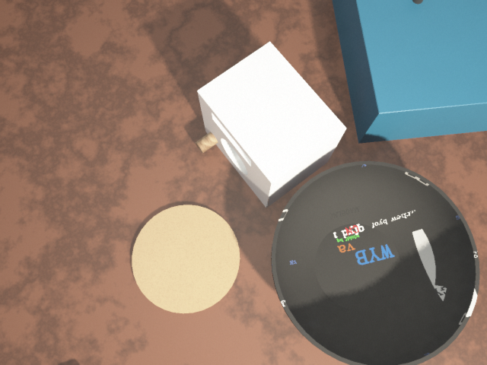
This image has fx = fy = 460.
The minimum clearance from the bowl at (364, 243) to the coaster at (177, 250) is 3.9 centimetres.
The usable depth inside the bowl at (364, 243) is 5.3 centimetres.
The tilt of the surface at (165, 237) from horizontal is 0°.
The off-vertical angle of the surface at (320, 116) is 90°.
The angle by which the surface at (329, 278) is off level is 0°.
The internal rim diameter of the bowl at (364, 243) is 14.9 centimetres.
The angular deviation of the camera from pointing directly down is 16°.
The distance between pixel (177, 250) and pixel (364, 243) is 16.3 centimetres.
